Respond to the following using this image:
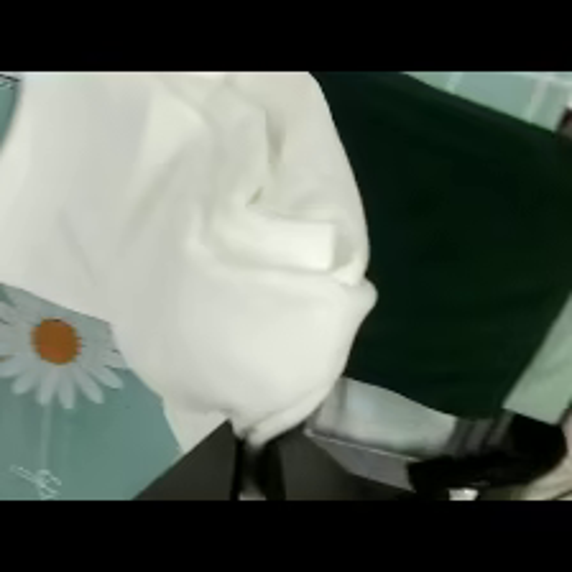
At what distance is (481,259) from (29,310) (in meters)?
0.333

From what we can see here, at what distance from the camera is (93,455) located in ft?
1.617

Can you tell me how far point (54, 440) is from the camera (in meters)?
0.492

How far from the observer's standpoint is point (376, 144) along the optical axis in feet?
1.234

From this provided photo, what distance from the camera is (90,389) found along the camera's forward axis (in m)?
0.471

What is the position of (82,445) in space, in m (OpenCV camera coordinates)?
(-0.138, 0.106, 0.490)

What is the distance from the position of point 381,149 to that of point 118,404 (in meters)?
0.279

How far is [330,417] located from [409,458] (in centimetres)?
7.1

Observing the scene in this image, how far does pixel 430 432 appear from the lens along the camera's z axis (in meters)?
0.453

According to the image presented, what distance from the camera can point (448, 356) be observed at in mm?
421

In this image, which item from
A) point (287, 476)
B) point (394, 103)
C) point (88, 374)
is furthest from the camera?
point (88, 374)

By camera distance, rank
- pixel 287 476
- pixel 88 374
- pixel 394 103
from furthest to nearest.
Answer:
pixel 88 374 > pixel 394 103 > pixel 287 476

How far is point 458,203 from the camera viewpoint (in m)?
0.382

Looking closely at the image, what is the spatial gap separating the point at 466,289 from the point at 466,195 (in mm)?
64

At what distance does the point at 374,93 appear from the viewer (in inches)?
14.47

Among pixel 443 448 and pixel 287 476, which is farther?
pixel 443 448

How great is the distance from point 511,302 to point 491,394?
0.073 m

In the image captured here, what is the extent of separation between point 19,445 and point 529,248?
0.424 meters

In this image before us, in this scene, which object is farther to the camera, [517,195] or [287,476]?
[517,195]

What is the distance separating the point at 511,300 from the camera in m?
0.401

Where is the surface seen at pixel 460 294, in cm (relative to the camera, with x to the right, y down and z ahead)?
(14.6, -1.6, 40.3)

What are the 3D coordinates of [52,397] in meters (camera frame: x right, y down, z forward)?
(-0.160, 0.064, 0.478)

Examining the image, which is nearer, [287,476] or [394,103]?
[287,476]
